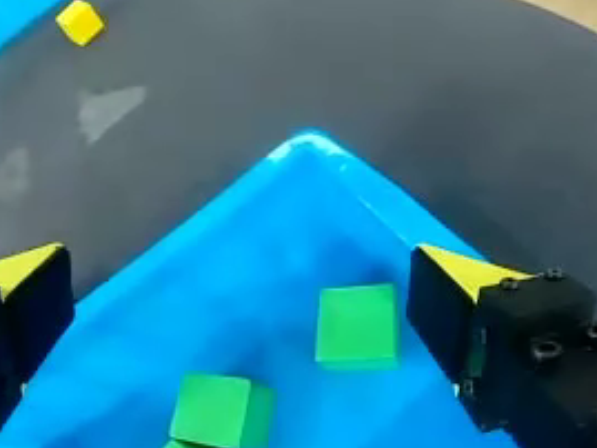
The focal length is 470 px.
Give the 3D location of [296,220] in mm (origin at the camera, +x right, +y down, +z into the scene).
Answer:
(-1, -1, 199)

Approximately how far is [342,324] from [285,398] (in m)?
0.05

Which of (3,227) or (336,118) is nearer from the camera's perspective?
(336,118)

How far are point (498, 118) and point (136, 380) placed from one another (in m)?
0.22

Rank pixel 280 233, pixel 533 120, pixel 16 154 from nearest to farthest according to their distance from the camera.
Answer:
pixel 280 233 < pixel 533 120 < pixel 16 154

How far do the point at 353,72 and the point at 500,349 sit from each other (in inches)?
9.14

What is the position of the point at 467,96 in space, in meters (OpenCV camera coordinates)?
(0.096, -0.067, 0.245)

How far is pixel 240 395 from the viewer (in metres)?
0.17

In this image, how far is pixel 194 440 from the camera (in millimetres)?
168

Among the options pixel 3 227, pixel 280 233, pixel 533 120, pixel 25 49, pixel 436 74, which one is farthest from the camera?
pixel 25 49

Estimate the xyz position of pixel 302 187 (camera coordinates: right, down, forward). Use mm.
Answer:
(2, -15, 186)

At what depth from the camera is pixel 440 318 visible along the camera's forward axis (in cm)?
10.1

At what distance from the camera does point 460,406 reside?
0.571 ft

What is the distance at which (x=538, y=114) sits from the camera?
22.5 cm

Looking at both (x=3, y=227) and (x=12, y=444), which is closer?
(x=12, y=444)

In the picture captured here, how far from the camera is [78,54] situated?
38.6cm

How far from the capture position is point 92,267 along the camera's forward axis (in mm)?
269

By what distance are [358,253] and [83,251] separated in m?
0.17

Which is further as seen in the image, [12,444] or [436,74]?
[436,74]

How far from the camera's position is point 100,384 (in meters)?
0.20

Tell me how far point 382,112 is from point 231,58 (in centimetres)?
12.6

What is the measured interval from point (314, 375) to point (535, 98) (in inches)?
7.11

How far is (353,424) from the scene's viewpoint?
185mm
